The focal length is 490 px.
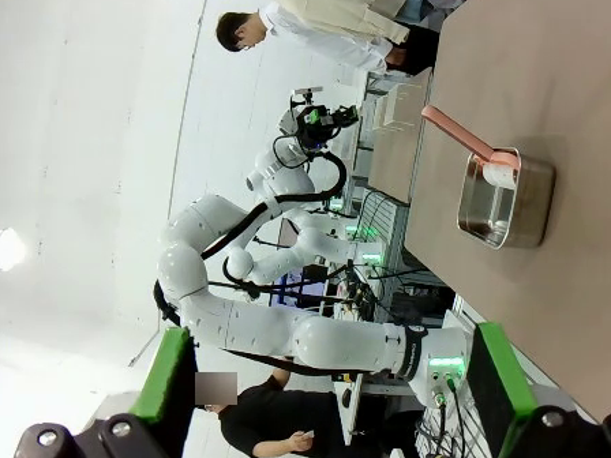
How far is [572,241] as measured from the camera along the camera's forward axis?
49.6cm

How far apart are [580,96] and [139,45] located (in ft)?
14.65

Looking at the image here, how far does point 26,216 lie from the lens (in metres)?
4.42

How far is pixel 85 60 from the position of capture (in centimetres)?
420.3

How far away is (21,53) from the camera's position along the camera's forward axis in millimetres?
4090

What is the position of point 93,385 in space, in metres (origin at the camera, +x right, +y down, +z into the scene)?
(-1.861, 1.365, 3.914)

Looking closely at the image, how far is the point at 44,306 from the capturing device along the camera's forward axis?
4.59 m

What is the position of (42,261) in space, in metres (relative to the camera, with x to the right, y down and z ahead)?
(-2.655, 0.344, 4.520)

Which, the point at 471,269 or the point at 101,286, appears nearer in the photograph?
the point at 471,269

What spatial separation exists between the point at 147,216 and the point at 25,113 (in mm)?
1625

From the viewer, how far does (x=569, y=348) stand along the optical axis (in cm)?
46.6

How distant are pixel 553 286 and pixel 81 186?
15.219 ft

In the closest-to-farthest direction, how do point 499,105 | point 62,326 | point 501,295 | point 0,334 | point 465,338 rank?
point 501,295 < point 499,105 < point 465,338 < point 0,334 < point 62,326

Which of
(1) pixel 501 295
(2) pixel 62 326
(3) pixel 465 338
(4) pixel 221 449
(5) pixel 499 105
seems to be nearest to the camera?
(1) pixel 501 295

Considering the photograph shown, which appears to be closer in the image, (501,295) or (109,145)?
(501,295)

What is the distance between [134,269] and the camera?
4.65 metres

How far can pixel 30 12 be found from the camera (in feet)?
13.18

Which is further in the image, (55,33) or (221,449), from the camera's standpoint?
(55,33)

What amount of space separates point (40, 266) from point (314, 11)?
408.6 cm

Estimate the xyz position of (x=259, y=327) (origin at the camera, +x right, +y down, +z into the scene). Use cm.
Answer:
(-9.9, 21.1, 104.0)

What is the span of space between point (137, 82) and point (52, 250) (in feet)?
6.07

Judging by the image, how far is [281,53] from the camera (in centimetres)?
440.6

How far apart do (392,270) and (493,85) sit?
1415mm
